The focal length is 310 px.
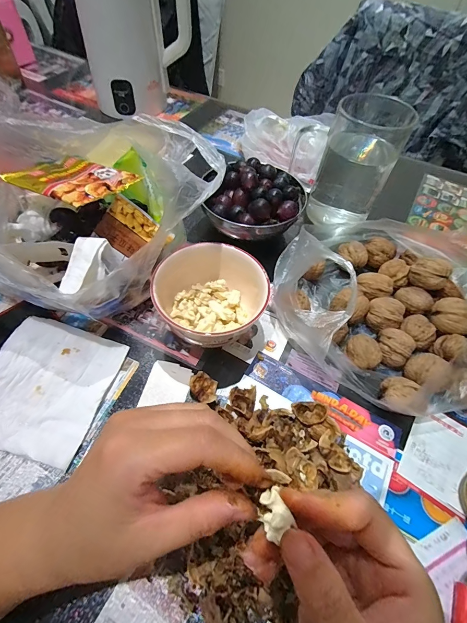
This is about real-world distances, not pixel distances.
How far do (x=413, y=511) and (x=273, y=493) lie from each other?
19.7 centimetres

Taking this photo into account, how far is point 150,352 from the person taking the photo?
1.072ft

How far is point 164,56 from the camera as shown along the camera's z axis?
558 mm

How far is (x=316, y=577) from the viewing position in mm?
124

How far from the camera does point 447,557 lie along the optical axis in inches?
9.98

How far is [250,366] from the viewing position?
32.7cm

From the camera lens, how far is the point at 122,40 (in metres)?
0.505

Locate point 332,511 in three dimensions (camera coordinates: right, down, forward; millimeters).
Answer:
(43, 87, 140)

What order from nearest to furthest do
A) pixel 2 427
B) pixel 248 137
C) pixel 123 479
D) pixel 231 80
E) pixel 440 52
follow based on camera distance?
pixel 123 479
pixel 2 427
pixel 248 137
pixel 440 52
pixel 231 80

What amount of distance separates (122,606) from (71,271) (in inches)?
10.18

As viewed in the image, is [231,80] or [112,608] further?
[231,80]

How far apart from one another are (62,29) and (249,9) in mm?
1155

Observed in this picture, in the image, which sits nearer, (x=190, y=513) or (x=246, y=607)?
(x=190, y=513)

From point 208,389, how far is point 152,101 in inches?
22.79

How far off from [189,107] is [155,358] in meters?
0.575

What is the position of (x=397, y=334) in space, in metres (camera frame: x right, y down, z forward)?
(0.166, 0.023, 0.322)

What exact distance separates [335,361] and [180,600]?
23.0 centimetres

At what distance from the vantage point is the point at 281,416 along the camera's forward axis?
0.942ft

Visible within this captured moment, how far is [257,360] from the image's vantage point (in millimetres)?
332

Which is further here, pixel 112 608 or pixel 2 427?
pixel 2 427

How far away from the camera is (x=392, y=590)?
0.437 feet

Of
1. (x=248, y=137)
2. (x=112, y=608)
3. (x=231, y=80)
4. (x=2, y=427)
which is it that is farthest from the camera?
(x=231, y=80)

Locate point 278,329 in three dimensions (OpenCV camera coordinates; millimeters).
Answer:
(51, 20, 357)
